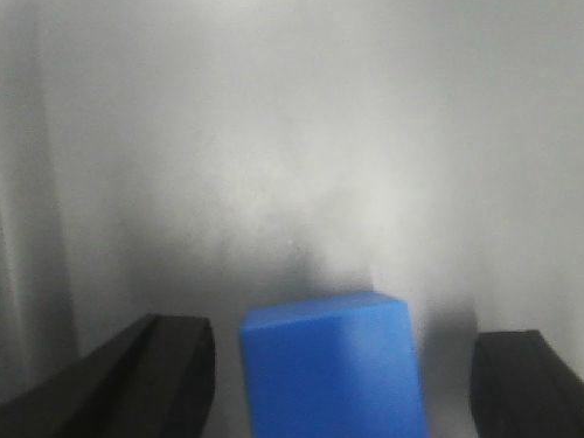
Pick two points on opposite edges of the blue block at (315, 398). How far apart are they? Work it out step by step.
Actual span: about 3.5 cm
Endpoints: (248, 407), (421, 384)
Apparent span = sqrt((421 - 248)^2 + (407 - 384)^2) = 175 px
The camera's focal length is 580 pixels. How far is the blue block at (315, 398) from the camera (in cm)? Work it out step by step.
Depth = focal length * actual span / apparent span = 580 * 3.5 / 175 = 11.6 cm
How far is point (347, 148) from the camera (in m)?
0.146
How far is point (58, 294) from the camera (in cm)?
14.2
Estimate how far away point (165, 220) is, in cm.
14.5
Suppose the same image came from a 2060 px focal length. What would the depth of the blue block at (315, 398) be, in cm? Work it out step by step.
Depth = focal length * actual span / apparent span = 2060 * 3.5 / 175 = 41.2 cm
